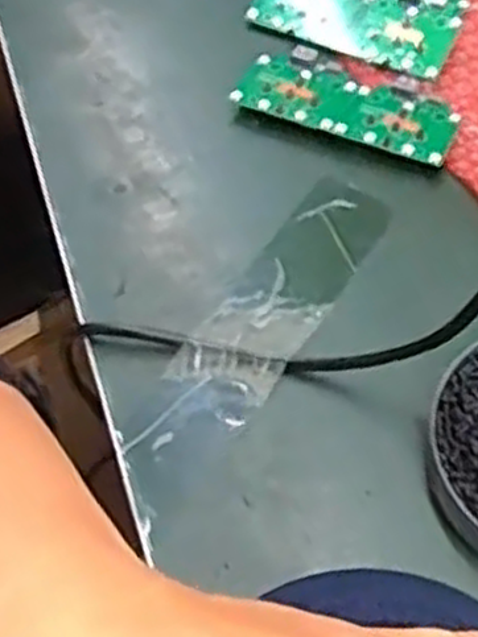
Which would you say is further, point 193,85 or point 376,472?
point 193,85

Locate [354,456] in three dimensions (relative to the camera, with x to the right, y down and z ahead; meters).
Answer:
(0.050, 0.060, 0.421)

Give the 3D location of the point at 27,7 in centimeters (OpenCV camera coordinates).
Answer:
(-12.7, -18.8, 60.1)

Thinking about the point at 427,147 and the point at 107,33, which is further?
the point at 107,33

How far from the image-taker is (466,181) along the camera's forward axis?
1.609 feet

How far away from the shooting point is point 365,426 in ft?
1.401

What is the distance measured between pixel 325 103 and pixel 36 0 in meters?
0.204

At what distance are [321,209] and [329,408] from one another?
0.363ft

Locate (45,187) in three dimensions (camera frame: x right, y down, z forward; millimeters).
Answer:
(-96, -66, 499)

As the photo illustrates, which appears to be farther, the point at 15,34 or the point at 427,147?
the point at 15,34

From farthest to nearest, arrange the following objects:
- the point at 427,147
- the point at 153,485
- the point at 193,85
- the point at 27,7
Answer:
the point at 27,7 → the point at 193,85 → the point at 427,147 → the point at 153,485

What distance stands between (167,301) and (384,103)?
166 mm

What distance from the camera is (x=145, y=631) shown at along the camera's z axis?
21.9 cm

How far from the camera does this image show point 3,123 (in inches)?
43.07

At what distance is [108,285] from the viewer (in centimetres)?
46.2

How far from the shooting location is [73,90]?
540 millimetres

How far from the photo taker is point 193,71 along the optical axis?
55.1 centimetres

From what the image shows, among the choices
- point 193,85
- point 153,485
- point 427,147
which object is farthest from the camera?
point 193,85

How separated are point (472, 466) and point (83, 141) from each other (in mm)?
266

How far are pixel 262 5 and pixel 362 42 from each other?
0.065 m

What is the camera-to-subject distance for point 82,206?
0.492 meters

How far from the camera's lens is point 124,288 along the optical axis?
46.0 cm

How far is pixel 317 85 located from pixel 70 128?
0.133 metres
